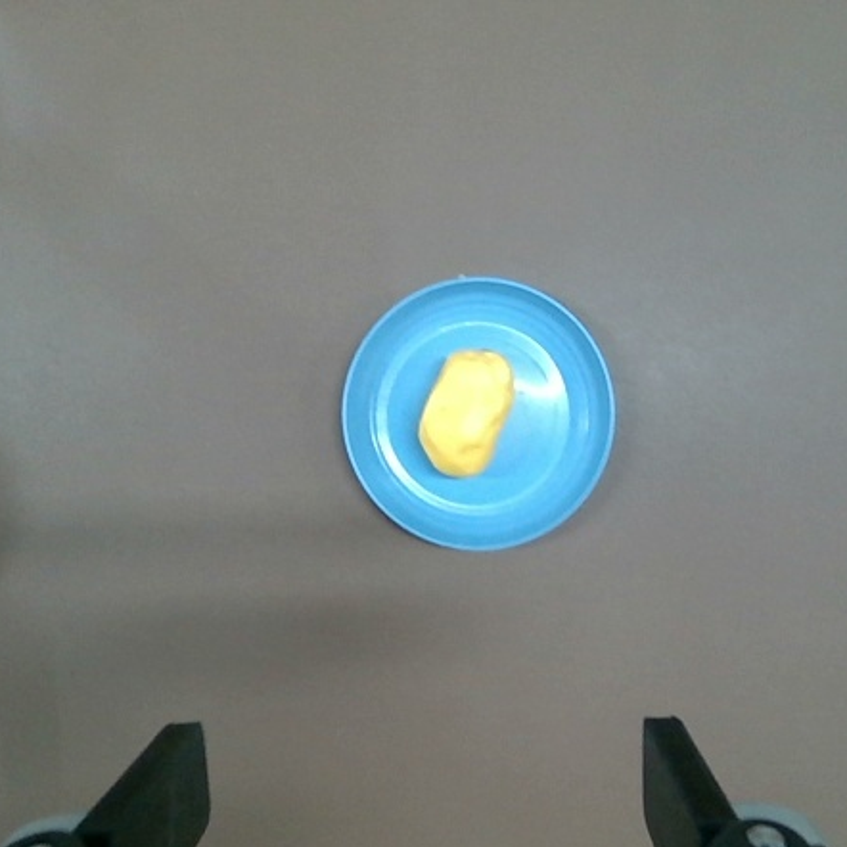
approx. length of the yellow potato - 89 mm.
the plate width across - 196 mm.
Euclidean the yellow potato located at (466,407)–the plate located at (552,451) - 86 mm.
